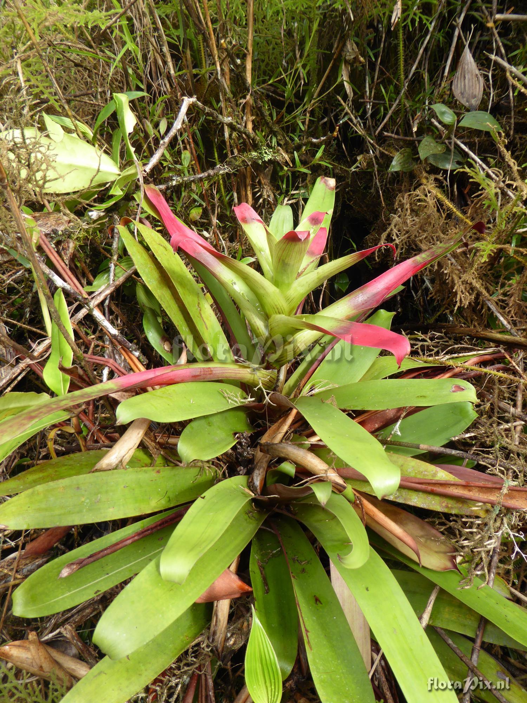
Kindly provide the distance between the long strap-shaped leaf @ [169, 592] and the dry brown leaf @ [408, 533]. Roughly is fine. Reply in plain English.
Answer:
As the crow flies, the long strap-shaped leaf @ [169, 592] to the dry brown leaf @ [408, 533] is 242 millimeters.
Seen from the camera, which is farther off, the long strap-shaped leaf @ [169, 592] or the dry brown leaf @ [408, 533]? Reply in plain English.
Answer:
Ranking the long strap-shaped leaf @ [169, 592] and the dry brown leaf @ [408, 533] by depth, the farther comes out as the dry brown leaf.
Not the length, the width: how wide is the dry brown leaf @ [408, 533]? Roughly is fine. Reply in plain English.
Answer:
The width across the dry brown leaf @ [408, 533] works out to 38 millimeters.
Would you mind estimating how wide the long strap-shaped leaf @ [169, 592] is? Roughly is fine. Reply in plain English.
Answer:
The true width of the long strap-shaped leaf @ [169, 592] is 47 millimeters.
